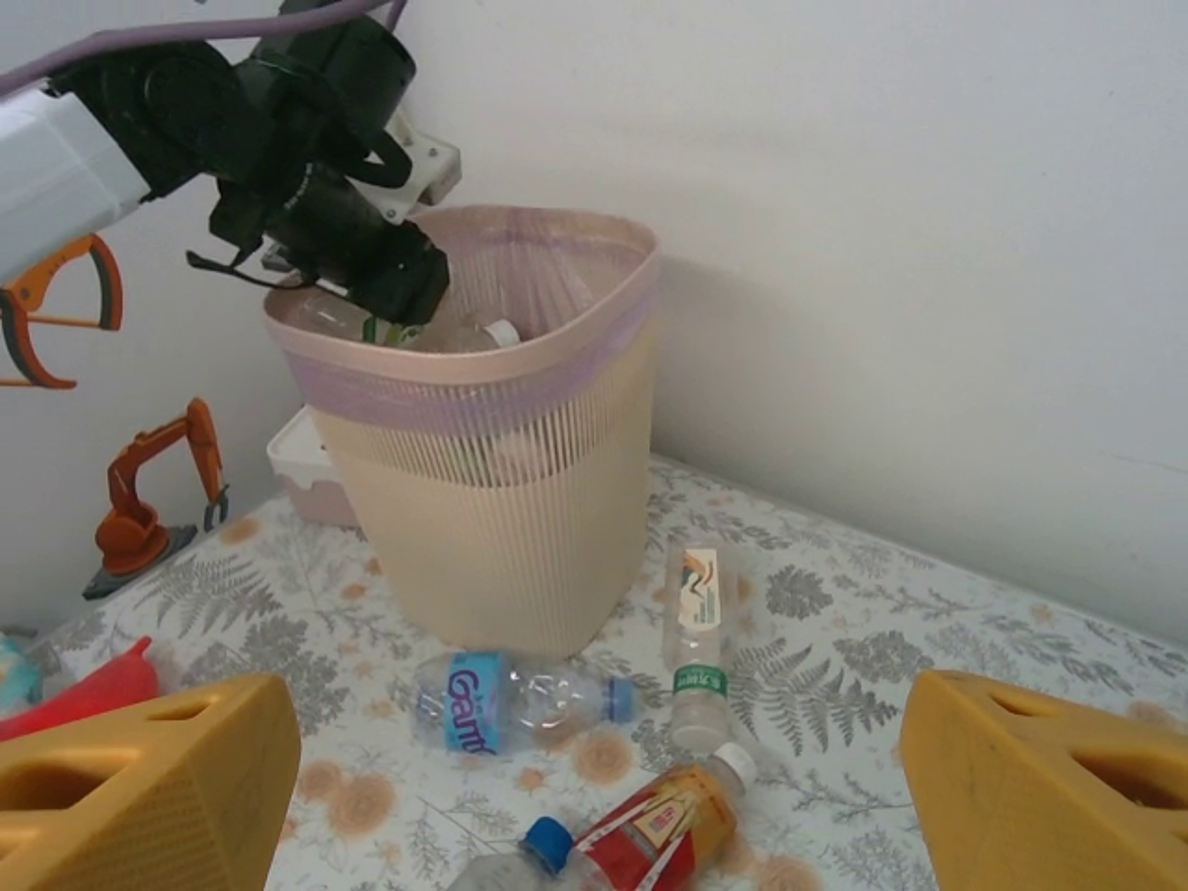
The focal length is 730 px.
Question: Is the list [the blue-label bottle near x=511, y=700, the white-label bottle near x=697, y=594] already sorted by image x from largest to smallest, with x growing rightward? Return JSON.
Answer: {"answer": "no"}

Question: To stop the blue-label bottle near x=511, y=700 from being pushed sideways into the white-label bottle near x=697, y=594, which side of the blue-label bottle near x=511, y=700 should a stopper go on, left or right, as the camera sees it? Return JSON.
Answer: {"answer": "right"}

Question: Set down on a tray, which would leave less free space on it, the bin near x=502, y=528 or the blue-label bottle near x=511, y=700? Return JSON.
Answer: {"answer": "the bin"}

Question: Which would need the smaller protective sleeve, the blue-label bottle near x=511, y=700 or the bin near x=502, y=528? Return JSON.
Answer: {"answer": "the blue-label bottle"}

